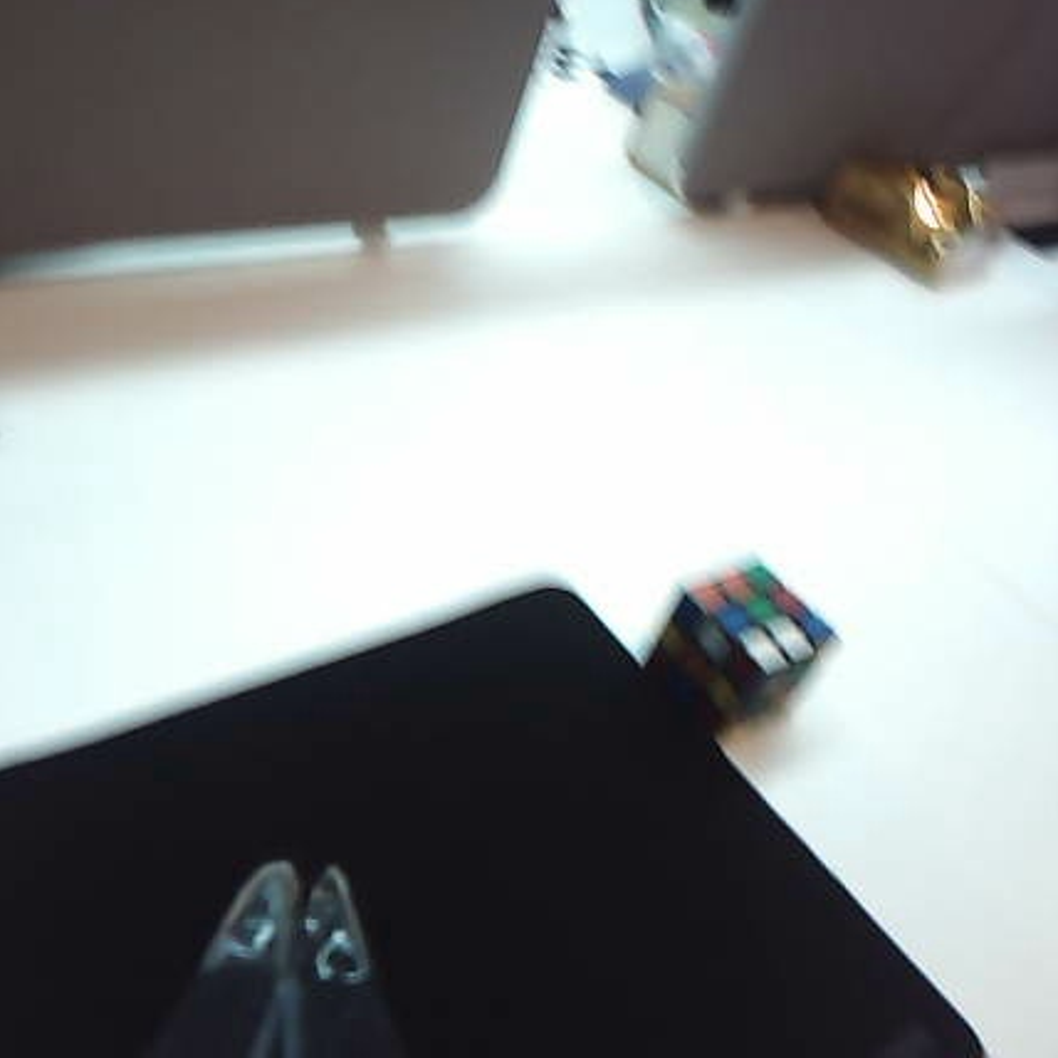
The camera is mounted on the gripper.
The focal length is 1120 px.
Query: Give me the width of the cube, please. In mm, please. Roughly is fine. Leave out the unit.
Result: 67
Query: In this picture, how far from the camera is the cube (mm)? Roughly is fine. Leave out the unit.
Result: 516
